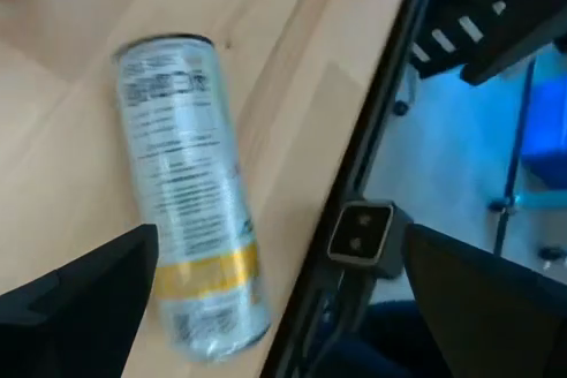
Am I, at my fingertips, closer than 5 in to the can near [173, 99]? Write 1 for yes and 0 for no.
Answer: 1
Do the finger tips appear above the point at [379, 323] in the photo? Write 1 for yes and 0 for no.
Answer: 1
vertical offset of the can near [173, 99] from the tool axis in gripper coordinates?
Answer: 1.1 in up
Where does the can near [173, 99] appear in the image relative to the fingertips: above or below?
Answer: above
